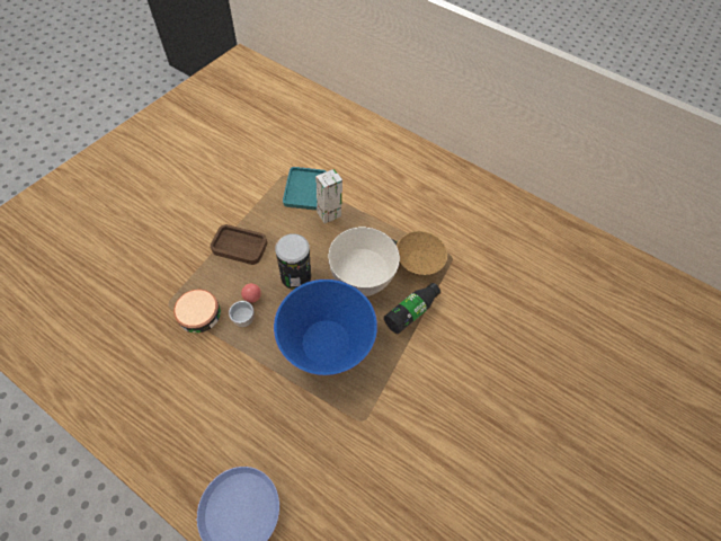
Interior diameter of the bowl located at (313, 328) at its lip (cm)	18
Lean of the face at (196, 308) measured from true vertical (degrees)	90
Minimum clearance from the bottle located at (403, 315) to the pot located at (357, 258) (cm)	5
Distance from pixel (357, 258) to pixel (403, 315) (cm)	18
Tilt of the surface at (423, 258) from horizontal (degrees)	1
